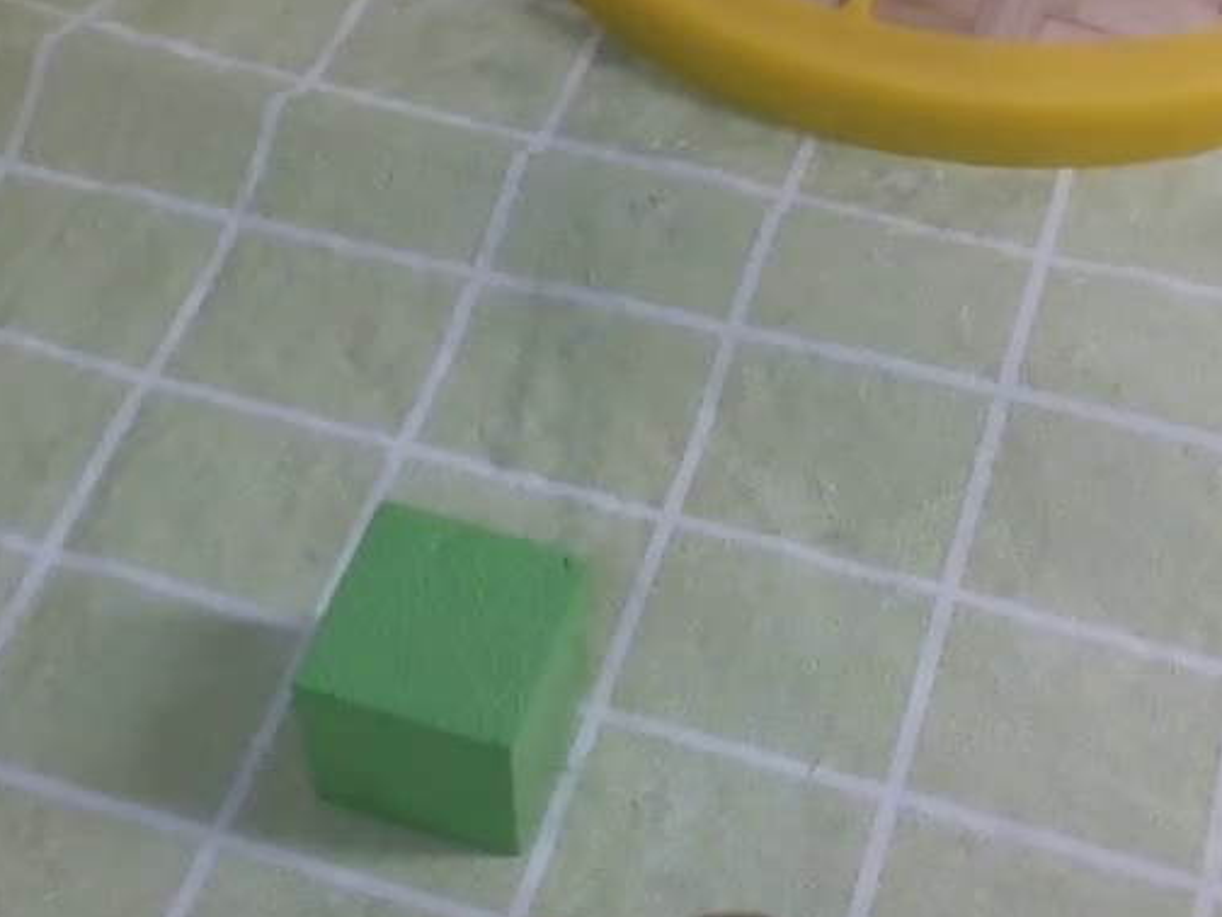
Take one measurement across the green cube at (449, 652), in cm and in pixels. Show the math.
Actual span: about 4.7 cm
Endpoints: (401, 822), (485, 531)
Apparent span = sqrt((485 - 401)^2 + (822 - 531)^2) = 303 px
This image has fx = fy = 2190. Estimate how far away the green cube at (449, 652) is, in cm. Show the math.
Distance = focal length * actual span / apparent span = 2190 * 4.7 / 303 = 34.0 cm
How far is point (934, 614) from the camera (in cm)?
36.6
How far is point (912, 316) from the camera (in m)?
0.404
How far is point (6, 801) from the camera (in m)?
0.346
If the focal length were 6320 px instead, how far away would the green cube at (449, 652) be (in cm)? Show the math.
Distance = focal length * actual span / apparent span = 6320 * 4.7 / 303 = 98.0 cm
